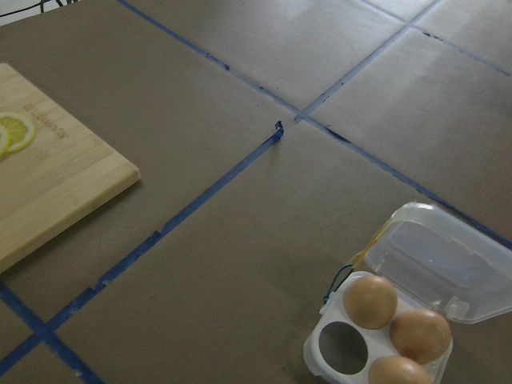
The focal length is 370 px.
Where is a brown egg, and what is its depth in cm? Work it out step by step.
Location: (370, 300)
Endpoints: (352, 320), (389, 283)
Apparent size = sqrt((389 - 352)**2 + (320 - 283)**2) = 52 px
True size ~ 4.9 cm
Depth = focal length * true size / apparent size = 370 * 4.9 / 52 = 34.9 cm
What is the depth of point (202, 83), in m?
0.473
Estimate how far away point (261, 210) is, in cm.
39.2
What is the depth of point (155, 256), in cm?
35.3
